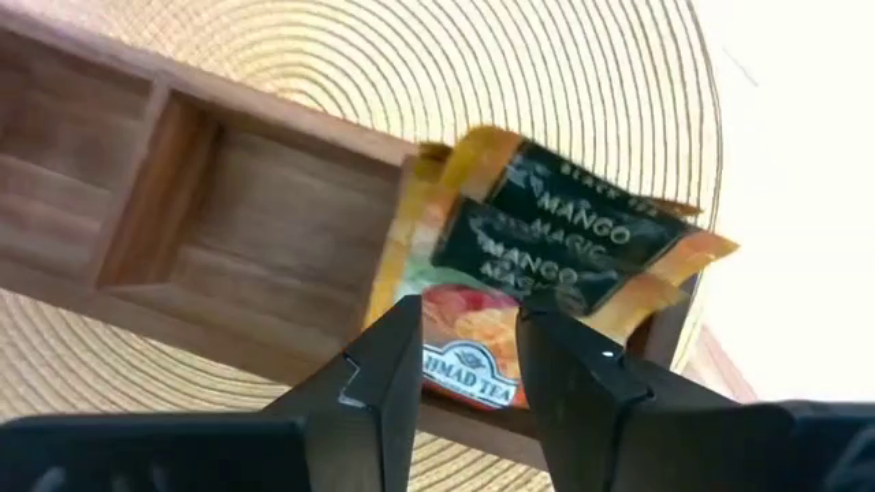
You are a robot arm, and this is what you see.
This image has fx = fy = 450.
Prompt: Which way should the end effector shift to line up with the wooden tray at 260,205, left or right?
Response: left

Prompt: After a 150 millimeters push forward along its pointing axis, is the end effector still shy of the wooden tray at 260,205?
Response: no

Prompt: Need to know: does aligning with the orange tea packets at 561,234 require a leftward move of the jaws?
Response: no

